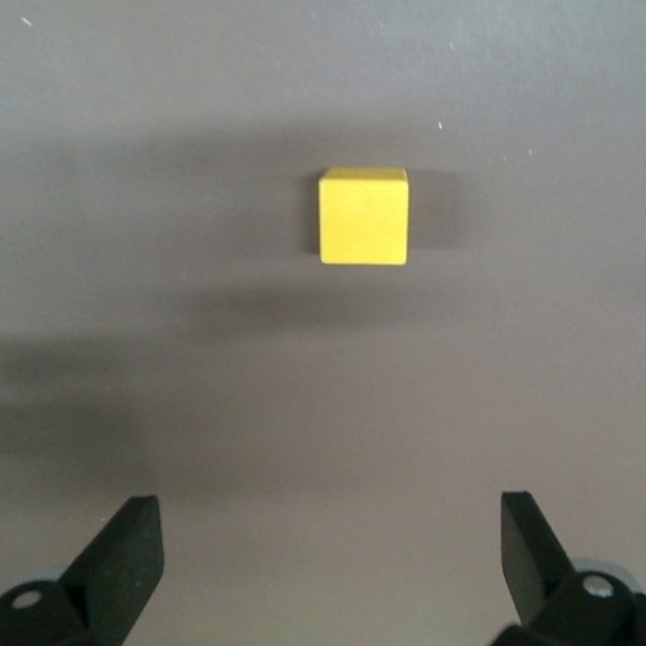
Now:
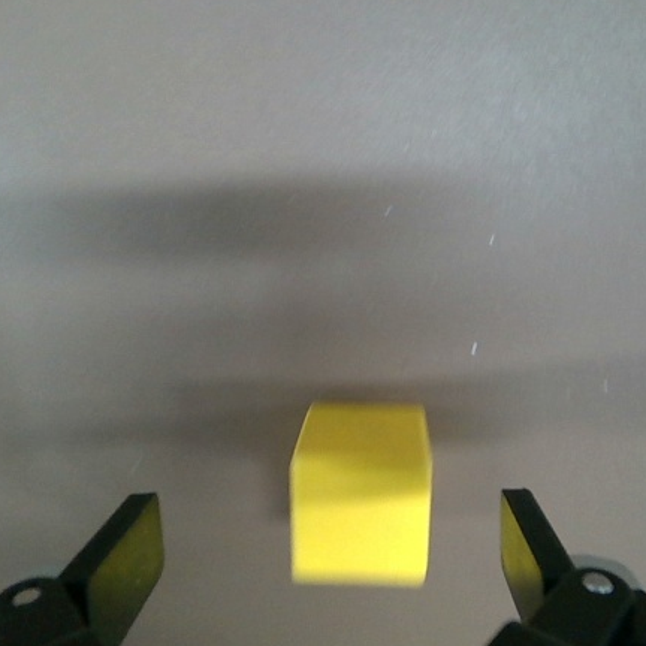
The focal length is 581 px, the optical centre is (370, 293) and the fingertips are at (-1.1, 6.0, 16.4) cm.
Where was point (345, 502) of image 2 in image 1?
[354, 208]
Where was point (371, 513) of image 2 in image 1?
[370, 213]
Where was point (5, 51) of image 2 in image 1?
out of view
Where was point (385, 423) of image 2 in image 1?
[379, 175]
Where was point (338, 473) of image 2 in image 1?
[349, 195]
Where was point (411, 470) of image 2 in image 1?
[395, 181]
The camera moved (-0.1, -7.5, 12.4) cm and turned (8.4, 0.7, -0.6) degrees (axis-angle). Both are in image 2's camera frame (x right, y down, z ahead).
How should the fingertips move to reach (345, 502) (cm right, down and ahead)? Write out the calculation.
Match in image 1: (354, 208)
Lens distortion: small
With the camera's turn undone = (354, 208) rotated by (-8.4, -0.7, 0.6) degrees = (348, 294)
Disparity in y = 294 − 502 = -208 px
Pixels from centre = 294 − 293 = 1 px
Depth = (focal length × move down − pixels from centre × move ahead) / disparity = (581 × (-7.5) − 1 × 12.4) / (-208) = (-4357.5 − 12.4) / (-208) = -4369.9 / (-208) = 21.0 cm
Right of the camera = (x − centre x) × depth / focal length = (345 − 370) × 21.0 / 581 = -0.9 cm
Down from the camera = (y − centre y) × depth / focal length = (502 − 293) × 21.0 / 581 = 7.6 cm
Offset = (right, down, depth) − fingertips = (-0.9, 7.6, 21.0) − (-1.1, 6.0, 16.4) = (0.2, 1.6, 4.6) cm
Is that point where the fingertips would close? no
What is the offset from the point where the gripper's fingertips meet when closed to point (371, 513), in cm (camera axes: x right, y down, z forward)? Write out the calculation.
Match in image 1: (370, 213)
Lens distortion: small
With the camera's turn undone = (370, 213) rotated by (-8.4, -0.7, 0.6) degrees = (363, 299)
Disparity in y = 299 − 513 = -214 px
Pixels from centre = 299 − 293 = 6 px
Depth = (focal length × move down − pixels from centre × move ahead) / disparity = (581 × (-7.5) − 6 × 12.4) / (-214) = (-4357.5 − 74.4) / (-214) = -4431.9 / (-214) = 20.7 cm
Right of the camera = (x − centre x) × depth / focal length = (371 − 370) × 20.7 / 581 = 0.0 cm
Down from the camera = (y − centre y) × depth / focal length = (513 − 293) × 20.7 / 581 = 7.8 cm
Offset = (right, down, depth) − fingertips = (0.0, 7.8, 20.7) − (-1.1, 6.0, 16.4) = (1.1, 1.8, 4.3) cm
Is that point where the fingertips would close? no
